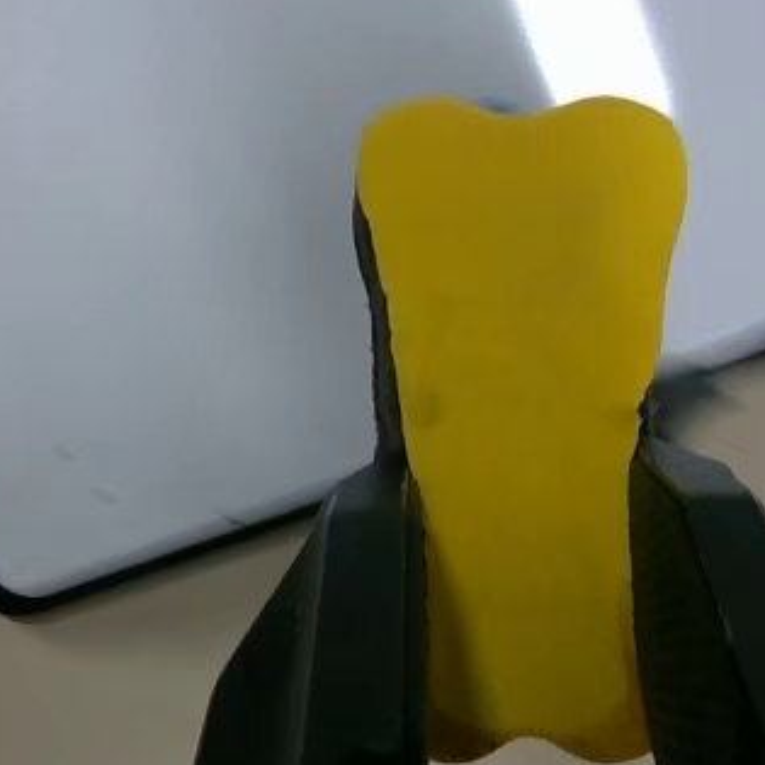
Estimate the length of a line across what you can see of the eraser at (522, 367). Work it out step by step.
True span ≈ 6.1 cm
Edge pixels: (522, 115), (522, 737)
Apparent span = 737 - 115 = 622 px
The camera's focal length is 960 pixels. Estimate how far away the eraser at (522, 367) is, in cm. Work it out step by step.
Distance from the camera = focal length * true span / apparent span = 960 * 6.1 / 622 = 9.4 cm
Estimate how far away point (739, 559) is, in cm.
7.3
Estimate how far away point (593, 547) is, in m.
0.090
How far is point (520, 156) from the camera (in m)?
0.096
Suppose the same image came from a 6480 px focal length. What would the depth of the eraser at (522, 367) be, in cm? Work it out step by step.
Distance from the camera = focal length * true span / apparent span = 6480 * 6.1 / 622 = 63.5 cm
